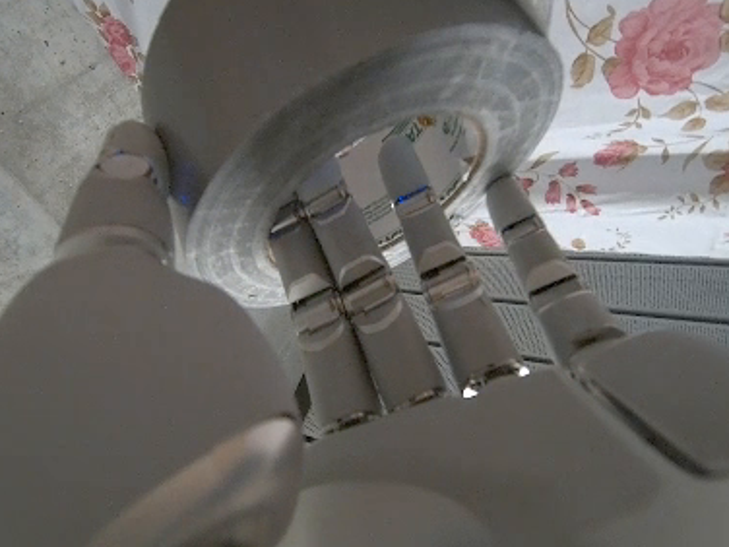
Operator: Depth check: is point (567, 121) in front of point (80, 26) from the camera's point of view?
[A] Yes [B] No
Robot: [A]
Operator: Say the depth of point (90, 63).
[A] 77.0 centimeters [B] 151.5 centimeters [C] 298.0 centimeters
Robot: [A]
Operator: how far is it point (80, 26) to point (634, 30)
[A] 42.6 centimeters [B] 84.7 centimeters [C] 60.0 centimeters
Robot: [B]
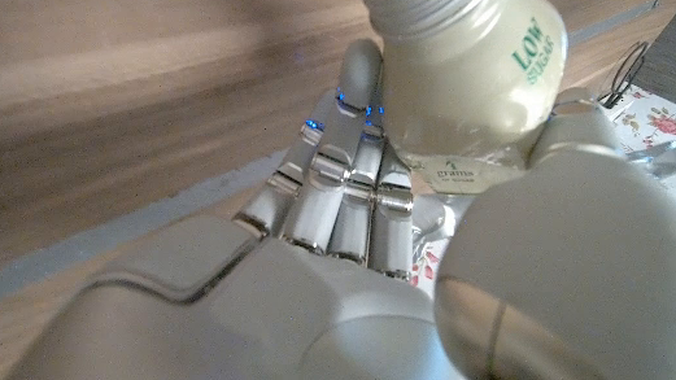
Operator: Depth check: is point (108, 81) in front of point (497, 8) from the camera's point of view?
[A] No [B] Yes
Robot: [A]
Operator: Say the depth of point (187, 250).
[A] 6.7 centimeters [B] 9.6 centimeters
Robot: [A]
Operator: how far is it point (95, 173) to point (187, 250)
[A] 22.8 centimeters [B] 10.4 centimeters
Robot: [B]
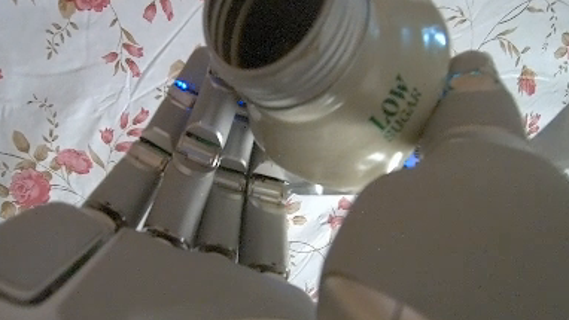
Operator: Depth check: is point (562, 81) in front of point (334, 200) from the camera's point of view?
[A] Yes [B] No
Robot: [B]
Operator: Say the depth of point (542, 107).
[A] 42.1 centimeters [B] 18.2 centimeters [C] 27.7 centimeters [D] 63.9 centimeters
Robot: [D]
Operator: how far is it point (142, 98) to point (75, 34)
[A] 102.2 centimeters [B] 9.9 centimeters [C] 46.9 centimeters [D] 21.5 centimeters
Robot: [B]
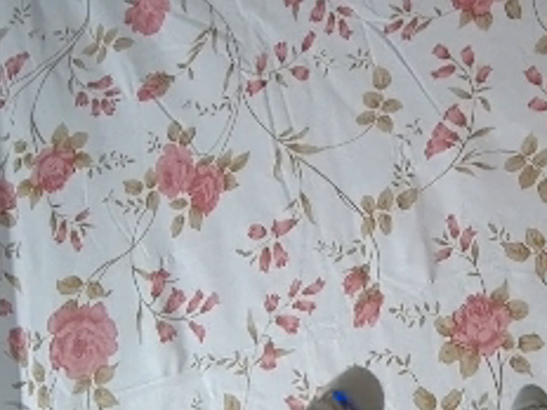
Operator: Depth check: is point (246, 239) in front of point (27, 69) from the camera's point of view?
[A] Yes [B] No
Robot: [A]
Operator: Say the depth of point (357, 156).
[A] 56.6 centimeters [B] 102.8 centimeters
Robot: [A]
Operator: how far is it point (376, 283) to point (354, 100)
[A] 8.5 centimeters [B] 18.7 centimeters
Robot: [B]
